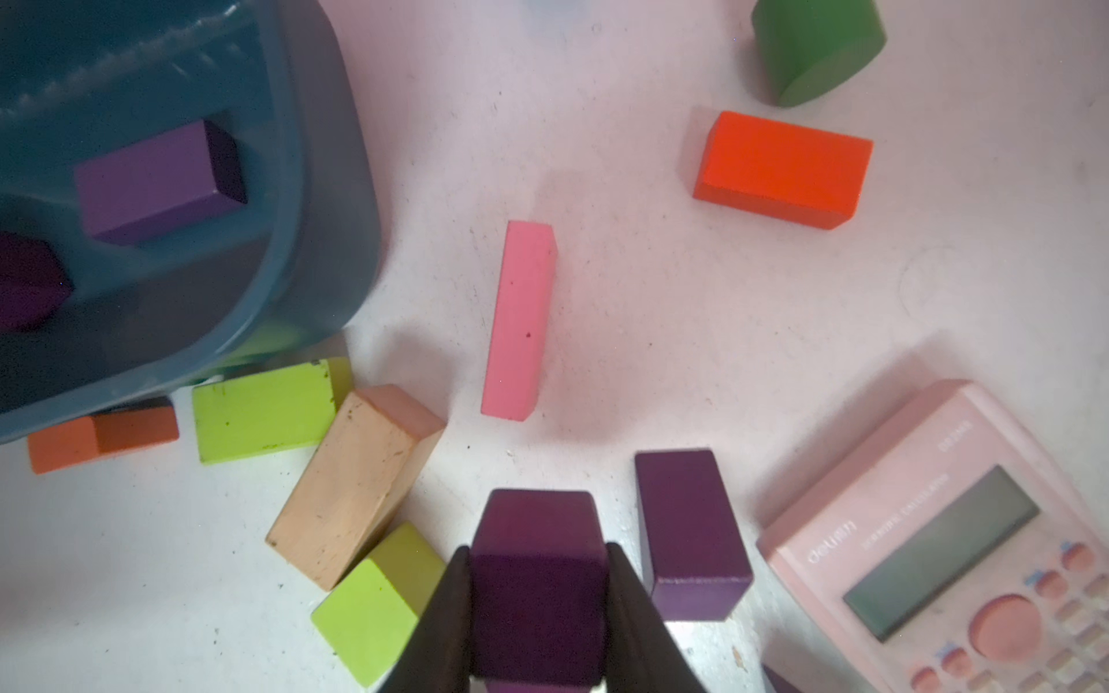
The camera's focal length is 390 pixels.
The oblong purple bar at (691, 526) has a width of 3 cm.
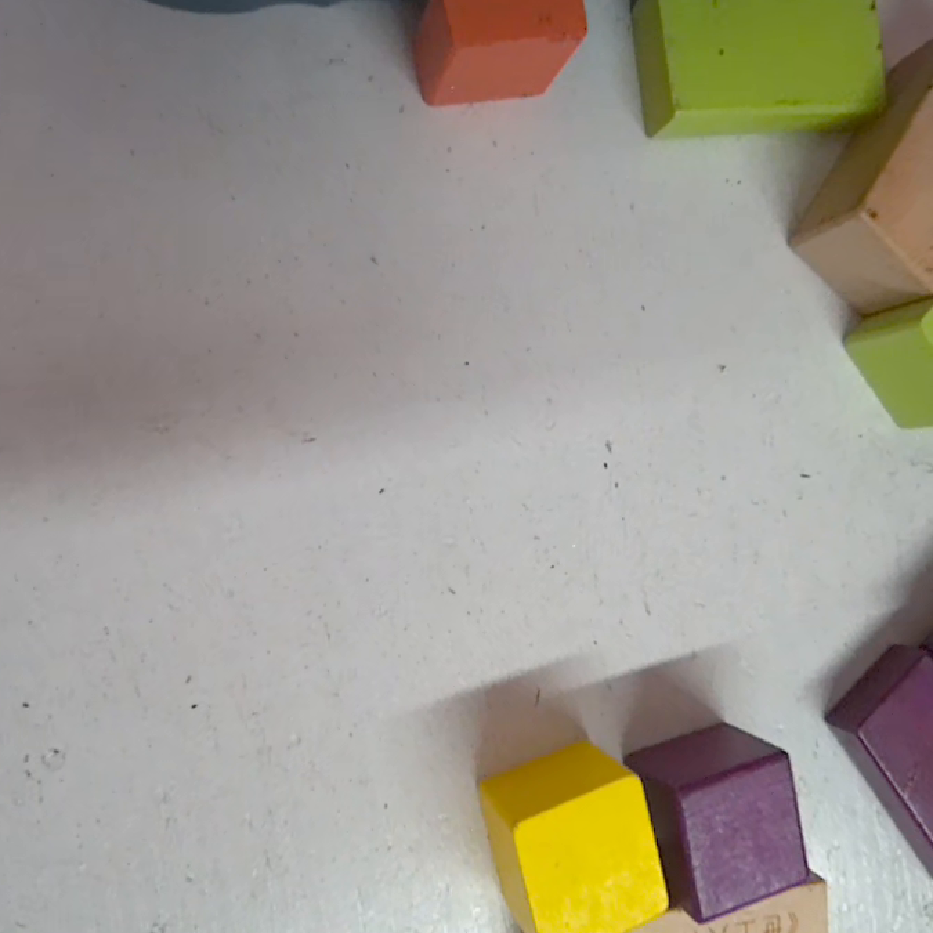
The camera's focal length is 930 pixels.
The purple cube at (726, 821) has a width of 3 cm.
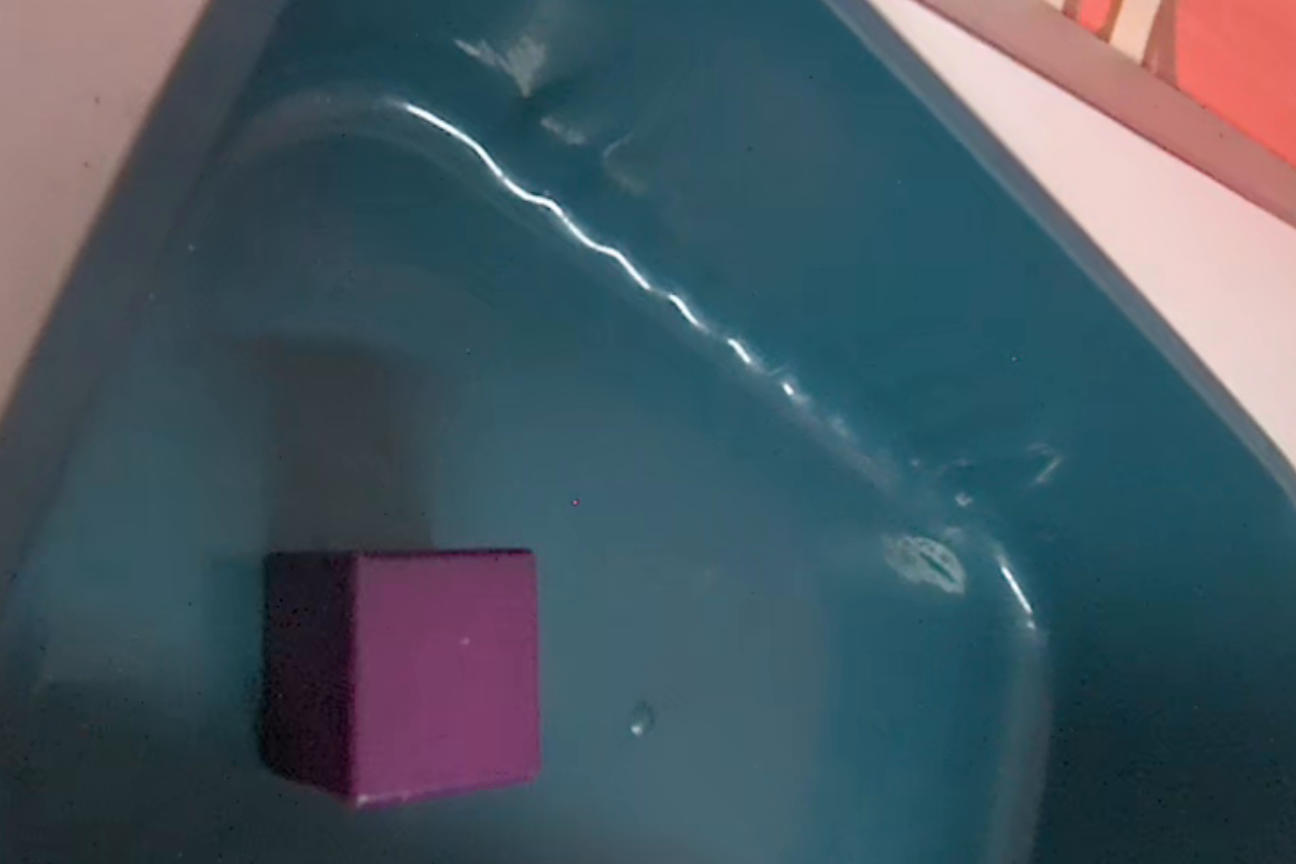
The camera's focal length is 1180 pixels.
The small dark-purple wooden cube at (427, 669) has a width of 4 cm.
